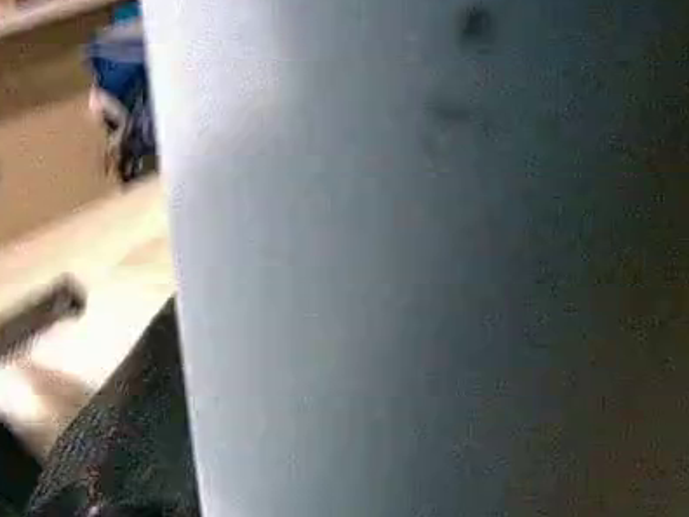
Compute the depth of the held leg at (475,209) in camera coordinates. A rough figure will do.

Looks like 0.05m.

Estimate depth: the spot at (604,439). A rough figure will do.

0.06m or so.

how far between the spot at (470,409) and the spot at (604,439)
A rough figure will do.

The distance is about 0.01m.

